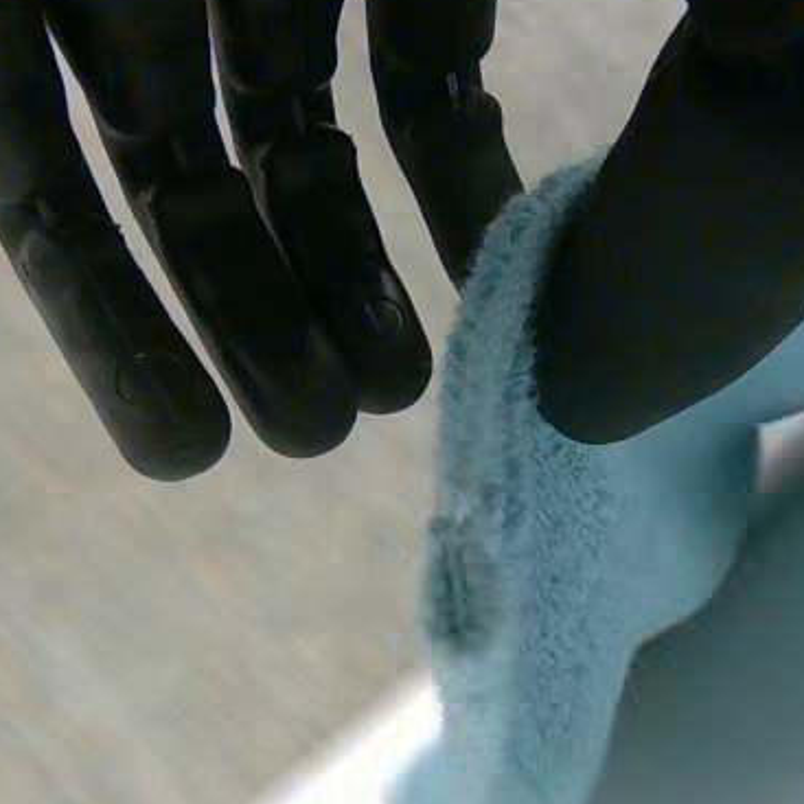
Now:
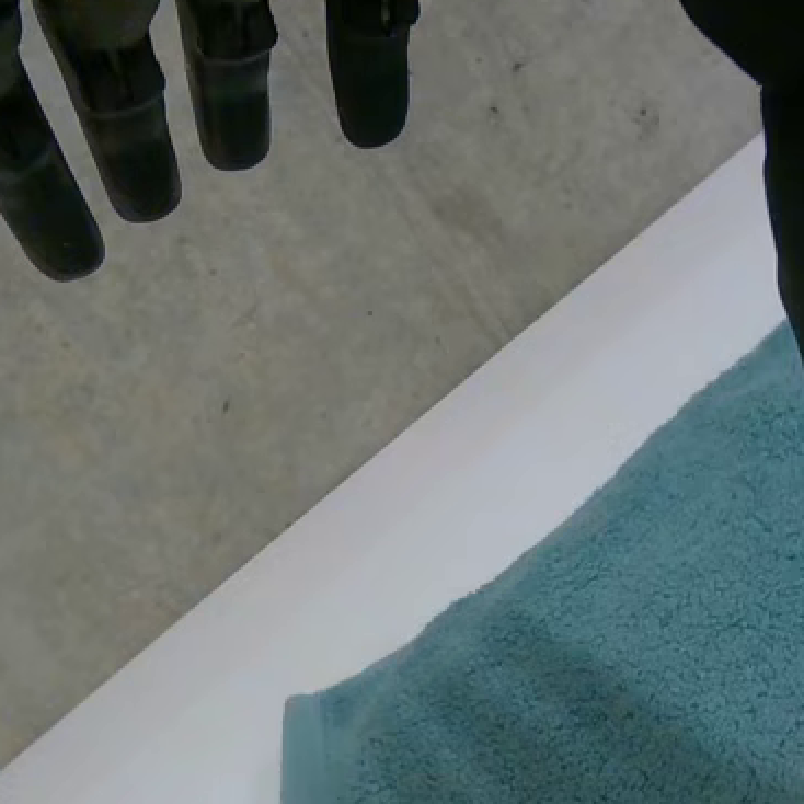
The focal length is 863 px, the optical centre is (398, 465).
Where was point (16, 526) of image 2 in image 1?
[163, 661]
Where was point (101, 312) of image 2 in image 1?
[257, 444]
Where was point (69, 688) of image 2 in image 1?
out of view
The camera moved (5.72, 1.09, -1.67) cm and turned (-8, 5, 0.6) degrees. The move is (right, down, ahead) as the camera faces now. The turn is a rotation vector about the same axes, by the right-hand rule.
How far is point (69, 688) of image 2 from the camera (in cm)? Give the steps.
Same point in image 1: out of view, so can't triangulate
Depth by eye ≈ 62.5 cm
